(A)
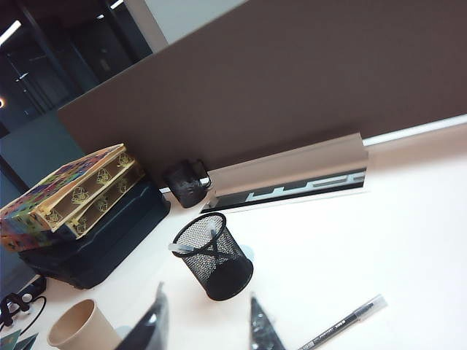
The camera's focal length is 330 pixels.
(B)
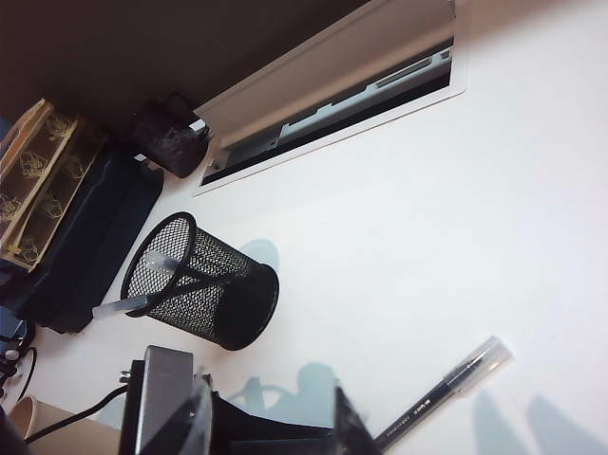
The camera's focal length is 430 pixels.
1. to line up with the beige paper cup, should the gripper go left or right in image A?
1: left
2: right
1
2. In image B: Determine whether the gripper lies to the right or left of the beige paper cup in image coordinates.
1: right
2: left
1
